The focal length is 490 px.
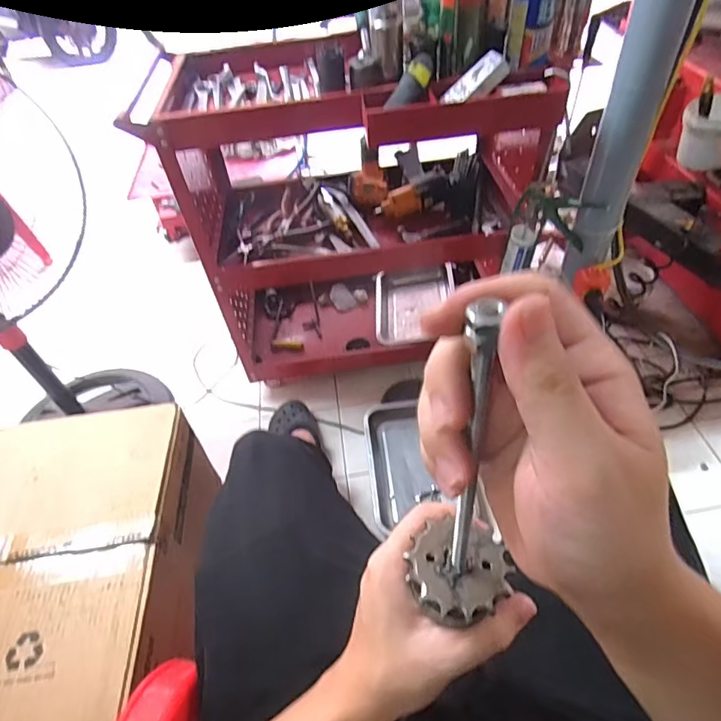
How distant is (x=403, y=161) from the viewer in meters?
1.220

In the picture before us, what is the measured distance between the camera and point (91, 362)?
4.395ft

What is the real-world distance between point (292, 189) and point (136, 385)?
679 millimetres

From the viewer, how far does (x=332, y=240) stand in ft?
3.684

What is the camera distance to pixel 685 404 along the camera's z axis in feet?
3.937

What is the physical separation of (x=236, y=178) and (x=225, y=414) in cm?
95.0

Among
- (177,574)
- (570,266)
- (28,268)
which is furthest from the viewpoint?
(28,268)

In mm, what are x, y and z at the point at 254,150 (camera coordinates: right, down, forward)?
(-418, -829, 1933)

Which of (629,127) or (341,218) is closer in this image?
(629,127)

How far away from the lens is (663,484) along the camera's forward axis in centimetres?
15.6

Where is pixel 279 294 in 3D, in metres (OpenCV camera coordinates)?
(-0.240, -0.198, 1.463)

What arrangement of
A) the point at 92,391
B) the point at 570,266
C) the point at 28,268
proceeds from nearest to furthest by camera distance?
the point at 570,266, the point at 92,391, the point at 28,268

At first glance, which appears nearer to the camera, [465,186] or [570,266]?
[570,266]

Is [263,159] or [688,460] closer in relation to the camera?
[688,460]

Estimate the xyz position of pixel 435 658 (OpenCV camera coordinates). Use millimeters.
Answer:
(40, 157, 258)

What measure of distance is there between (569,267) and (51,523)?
0.954 metres

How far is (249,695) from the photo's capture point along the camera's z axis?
379mm

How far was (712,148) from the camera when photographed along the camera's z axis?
1.094m

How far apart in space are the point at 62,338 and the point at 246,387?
56.9 centimetres

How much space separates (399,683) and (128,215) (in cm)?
220.0

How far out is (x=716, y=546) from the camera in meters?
1.031

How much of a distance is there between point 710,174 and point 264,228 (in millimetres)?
1063

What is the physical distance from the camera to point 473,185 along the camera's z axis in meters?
1.176
